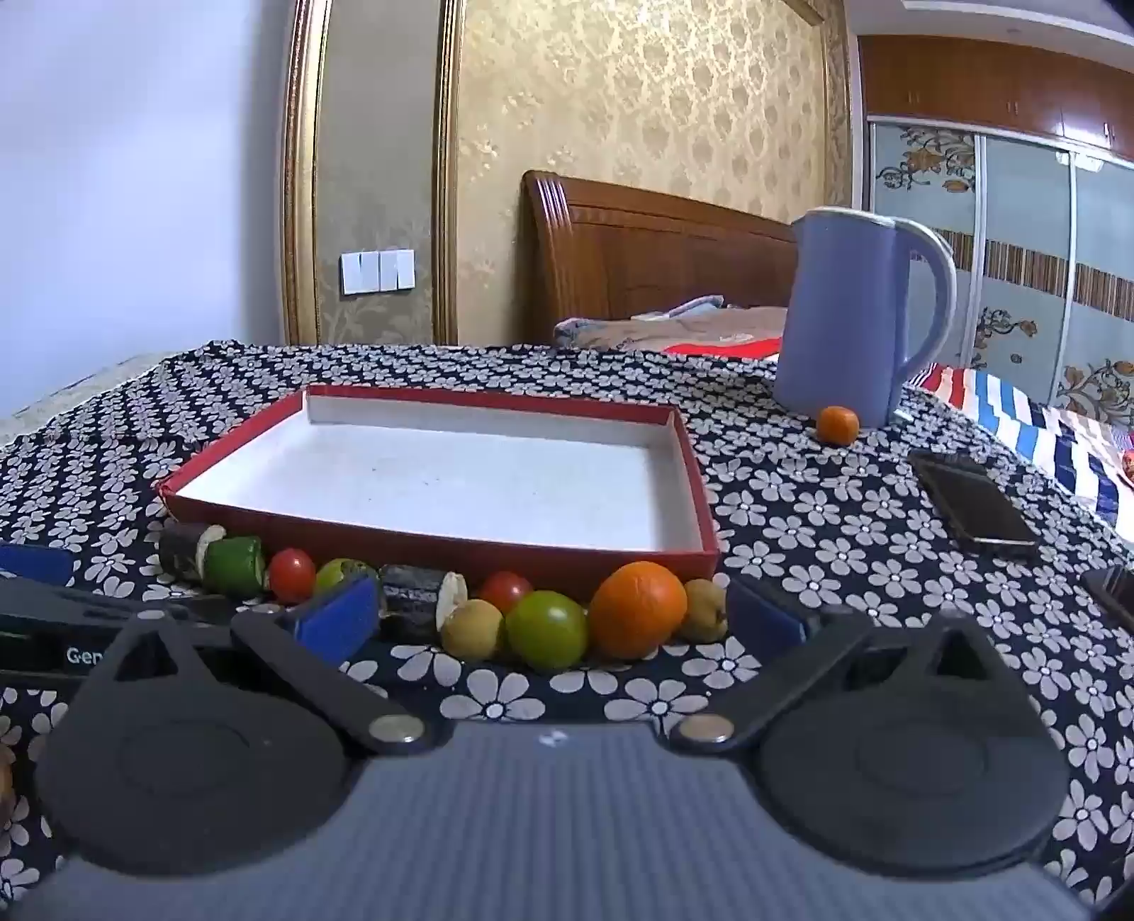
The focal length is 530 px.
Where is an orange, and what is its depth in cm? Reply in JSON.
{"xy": [638, 608], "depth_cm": 19.8}
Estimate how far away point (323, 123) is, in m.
0.891
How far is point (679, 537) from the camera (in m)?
0.294
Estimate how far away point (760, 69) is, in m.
1.738
